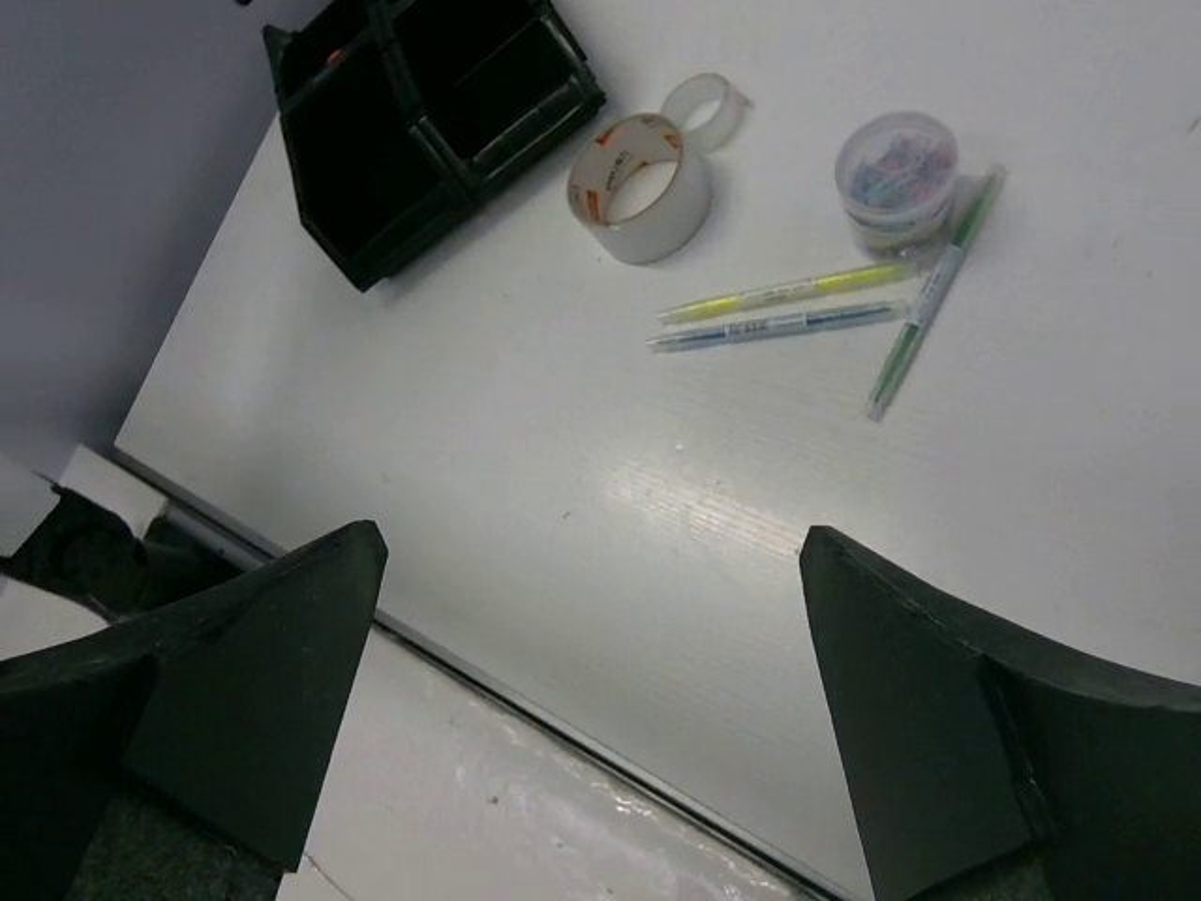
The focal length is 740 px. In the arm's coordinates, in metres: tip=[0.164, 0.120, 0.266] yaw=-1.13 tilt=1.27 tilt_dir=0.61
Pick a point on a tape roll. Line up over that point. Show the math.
Tape roll: at (648, 139)
Where the gripper would land: (856, 647)
Offset right in the image ≈ -0.093 m
Offset up in the image ≈ 0.326 m
Image right, in the arm's axes = (cos(yaw), sin(yaw)) = (cos(-1.13), sin(-1.13)) = (0.427, -0.904)
Image up, in the arm's axes = (-sin(yaw), cos(yaw)) = (0.904, 0.427)
Move = offset right × image right + offset up × image up = -0.093 × (0.427, -0.904) + 0.326 × (0.904, 0.427) = (0.255, 0.223) m
Target = tip + move = (0.164, 0.120) + (0.255, 0.223) = (0.419, 0.343) m
Length of the move = √(0.255² + 0.223²) = 0.339 m
Lined up already (within 0.02 m)? 0.339 ≥ 0.02, so no
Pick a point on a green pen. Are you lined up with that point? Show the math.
Green pen: at (924, 310)
Where the gripper would land: (856, 647)
Offset right in the image ≈ 0.054 m
Offset up in the image ≈ 0.166 m
Image right, in the arm's axes = (cos(yaw), sin(yaw)) = (cos(-1.13), sin(-1.13)) = (0.427, -0.904)
Image up, in the arm's axes = (-sin(yaw), cos(yaw)) = (0.904, 0.427)
Move = offset right × image right + offset up × image up = 0.054 × (0.427, -0.904) + 0.166 × (0.904, 0.427) = (0.173, 0.022) m
Target = tip + move = (0.164, 0.120) + (0.173, 0.022) = (0.337, 0.142) m
Length of the move = √(0.173² + 0.022²) = 0.174 m
Lined up (within 0.02 m)? 0.174 ≥ 0.02, so no
